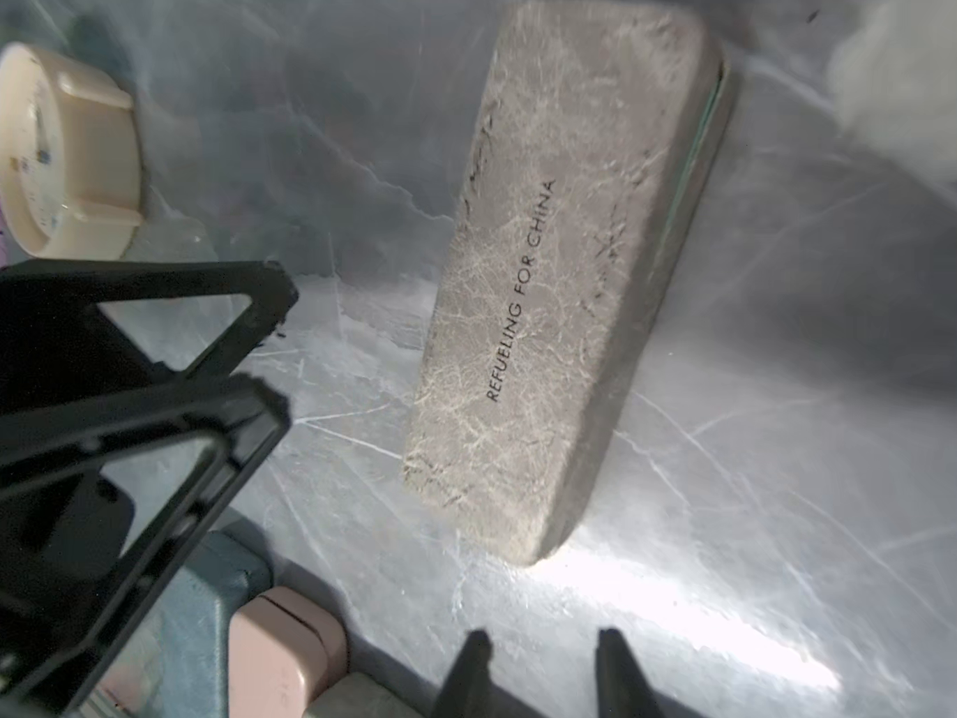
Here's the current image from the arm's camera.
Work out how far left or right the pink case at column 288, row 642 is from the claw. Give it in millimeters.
It comes to 127mm to the left.
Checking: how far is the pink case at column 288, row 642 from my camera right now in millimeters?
About 250mm from the camera.
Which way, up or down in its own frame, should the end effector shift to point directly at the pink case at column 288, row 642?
It's down.
